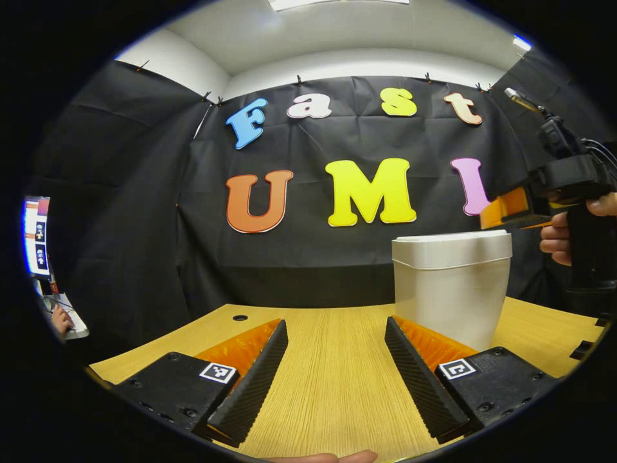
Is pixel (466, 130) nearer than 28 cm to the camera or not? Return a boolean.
false
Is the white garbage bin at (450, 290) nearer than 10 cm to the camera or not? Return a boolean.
false
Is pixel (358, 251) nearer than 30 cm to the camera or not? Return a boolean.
false
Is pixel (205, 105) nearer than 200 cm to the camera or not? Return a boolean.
true
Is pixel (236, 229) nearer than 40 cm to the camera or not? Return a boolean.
false
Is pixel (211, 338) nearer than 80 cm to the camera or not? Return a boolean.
true
